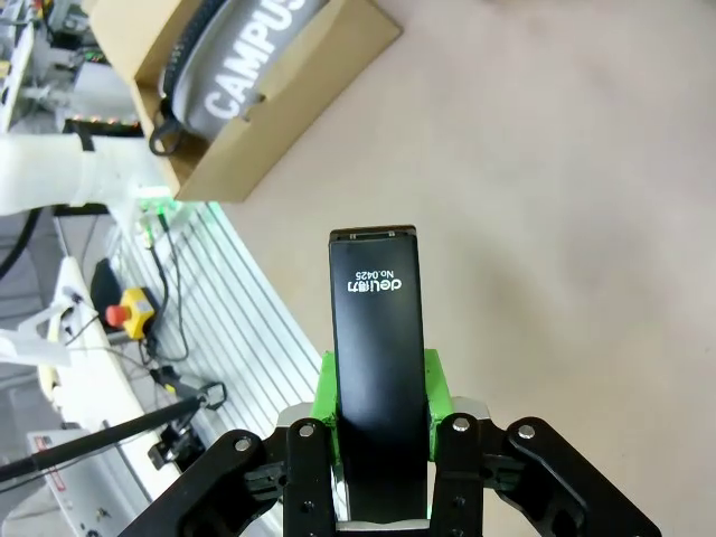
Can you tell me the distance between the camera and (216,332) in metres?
0.687

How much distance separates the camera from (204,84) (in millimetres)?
347

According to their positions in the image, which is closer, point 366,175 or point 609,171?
point 609,171

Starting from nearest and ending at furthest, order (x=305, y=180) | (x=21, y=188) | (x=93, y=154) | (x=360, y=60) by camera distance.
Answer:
1. (x=360, y=60)
2. (x=305, y=180)
3. (x=21, y=188)
4. (x=93, y=154)

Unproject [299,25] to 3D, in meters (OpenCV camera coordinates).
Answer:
(-0.056, -0.239, 0.335)

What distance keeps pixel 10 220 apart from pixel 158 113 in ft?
11.213

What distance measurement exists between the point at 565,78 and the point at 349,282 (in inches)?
9.62

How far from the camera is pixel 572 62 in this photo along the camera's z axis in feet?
0.785

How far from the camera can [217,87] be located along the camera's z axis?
1.176 ft

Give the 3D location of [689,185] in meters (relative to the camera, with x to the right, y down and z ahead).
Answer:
(0.228, -0.063, 0.209)

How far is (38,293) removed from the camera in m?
2.600

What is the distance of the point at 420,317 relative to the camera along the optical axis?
0.386 ft

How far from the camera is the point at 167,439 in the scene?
27.23 inches

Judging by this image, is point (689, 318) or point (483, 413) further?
point (689, 318)

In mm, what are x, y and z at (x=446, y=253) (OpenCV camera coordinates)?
(69, -18, 311)

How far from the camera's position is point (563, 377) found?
0.895 ft

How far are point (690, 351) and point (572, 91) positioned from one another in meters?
0.206

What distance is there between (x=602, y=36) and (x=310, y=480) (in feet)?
1.059

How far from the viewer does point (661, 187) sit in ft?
0.723

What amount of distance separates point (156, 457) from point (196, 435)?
99 mm

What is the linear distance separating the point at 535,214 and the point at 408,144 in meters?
0.114

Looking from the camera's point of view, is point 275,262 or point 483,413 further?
point 275,262

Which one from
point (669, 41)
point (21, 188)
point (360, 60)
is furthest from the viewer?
point (21, 188)
